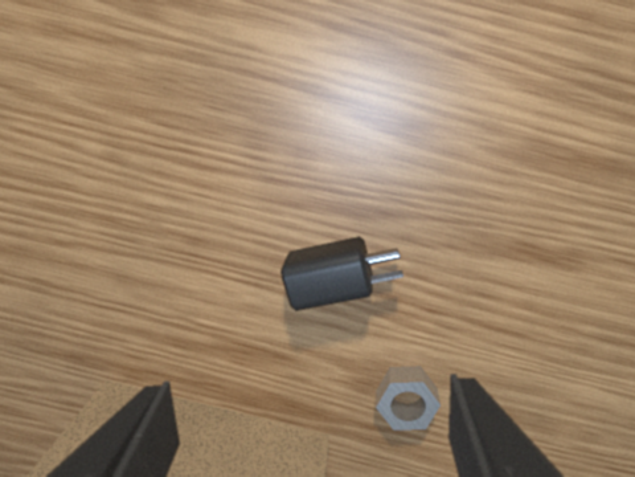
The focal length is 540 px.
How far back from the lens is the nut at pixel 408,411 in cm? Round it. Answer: 32 centimetres
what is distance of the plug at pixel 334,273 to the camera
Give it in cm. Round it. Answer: 27 centimetres
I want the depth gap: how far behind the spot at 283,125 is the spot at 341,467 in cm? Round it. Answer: 7 centimetres
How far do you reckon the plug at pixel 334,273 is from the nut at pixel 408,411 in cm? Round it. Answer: 11 centimetres
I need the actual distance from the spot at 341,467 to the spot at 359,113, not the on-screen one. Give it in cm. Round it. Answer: 22 centimetres
